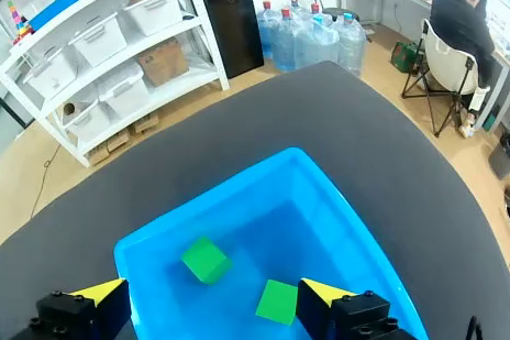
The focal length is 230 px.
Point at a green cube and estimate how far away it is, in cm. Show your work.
Position in the image: (206, 259)
Endpoints: (194, 273), (218, 249)
Apparent span = √((218 - 194)² + (273 - 249)²) = 34 px
Real span ≈ 2.9 cm
Depth = focal length × real span / apparent span = 230 × 2.9 / 34 = 19.6 cm
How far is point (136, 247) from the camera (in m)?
0.17
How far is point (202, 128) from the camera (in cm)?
30.9
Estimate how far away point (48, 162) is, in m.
1.62
